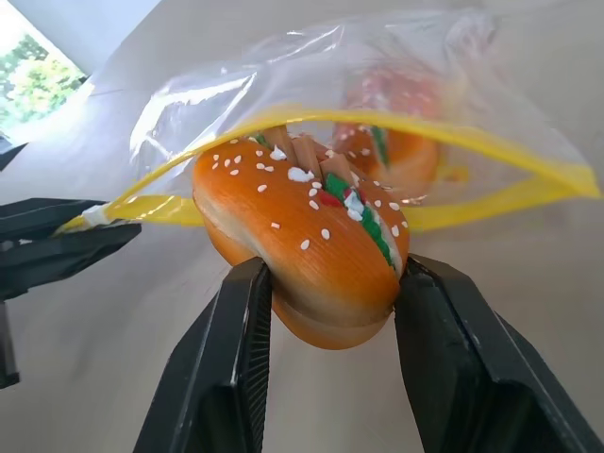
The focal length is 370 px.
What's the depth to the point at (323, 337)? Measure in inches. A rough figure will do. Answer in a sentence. The depth is 3 inches.
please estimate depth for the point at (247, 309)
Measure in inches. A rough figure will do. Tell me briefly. Maybe 3 inches.
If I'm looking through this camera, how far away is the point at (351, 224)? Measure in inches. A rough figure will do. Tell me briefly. Estimated at 3 inches.
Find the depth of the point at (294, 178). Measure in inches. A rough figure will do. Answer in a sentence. The camera is 4 inches from the point at (294, 178).
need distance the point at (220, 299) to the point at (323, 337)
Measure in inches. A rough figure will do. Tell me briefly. Roughly 1 inch.
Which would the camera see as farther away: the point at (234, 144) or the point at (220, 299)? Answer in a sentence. I think the point at (234, 144).
